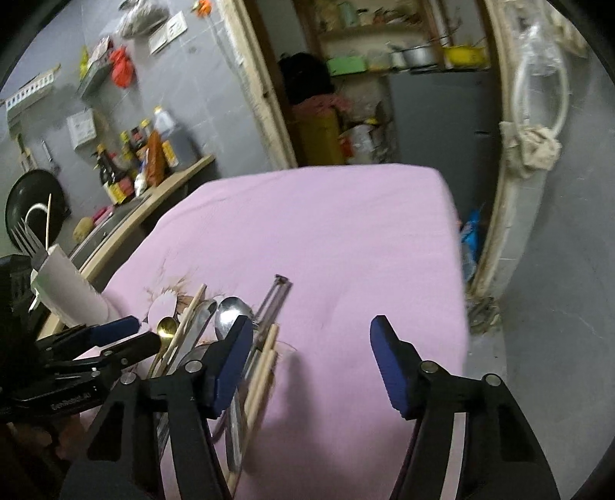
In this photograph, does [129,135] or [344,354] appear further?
[129,135]

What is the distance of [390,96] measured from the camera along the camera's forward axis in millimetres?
722

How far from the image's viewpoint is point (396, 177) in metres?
0.28

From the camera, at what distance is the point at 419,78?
61.3 cm

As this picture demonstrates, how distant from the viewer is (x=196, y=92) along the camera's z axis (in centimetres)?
53.5

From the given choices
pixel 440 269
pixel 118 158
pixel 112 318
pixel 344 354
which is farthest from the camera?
pixel 118 158

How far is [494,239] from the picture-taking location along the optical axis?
2.069 ft

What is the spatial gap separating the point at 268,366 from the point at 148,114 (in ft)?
3.16

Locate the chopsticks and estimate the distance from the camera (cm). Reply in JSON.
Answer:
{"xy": [265, 365], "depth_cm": 14.3}

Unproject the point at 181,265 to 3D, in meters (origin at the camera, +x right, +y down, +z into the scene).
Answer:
(-0.152, 0.008, 0.252)

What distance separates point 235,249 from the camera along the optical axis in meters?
0.25

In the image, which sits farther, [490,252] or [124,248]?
[490,252]

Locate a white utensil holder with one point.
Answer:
[65, 292]

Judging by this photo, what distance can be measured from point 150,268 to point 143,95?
0.79 meters

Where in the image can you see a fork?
(25, 238)

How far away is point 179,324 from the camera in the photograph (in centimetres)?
18.4

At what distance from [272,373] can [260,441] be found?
0.05 meters

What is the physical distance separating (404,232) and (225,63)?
26.29 inches

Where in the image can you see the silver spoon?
[232,311]

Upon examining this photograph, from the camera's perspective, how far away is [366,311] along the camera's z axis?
0.16 m

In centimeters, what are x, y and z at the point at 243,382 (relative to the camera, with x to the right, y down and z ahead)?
(-4.3, 8.2, 13.6)
